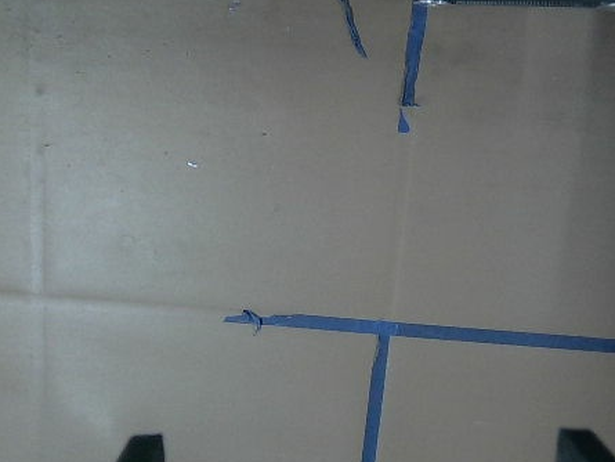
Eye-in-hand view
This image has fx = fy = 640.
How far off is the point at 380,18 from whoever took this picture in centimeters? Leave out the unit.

41.1

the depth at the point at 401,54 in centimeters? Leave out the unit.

41.5

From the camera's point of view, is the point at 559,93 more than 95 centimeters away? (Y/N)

N

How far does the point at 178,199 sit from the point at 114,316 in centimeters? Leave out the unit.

9.9

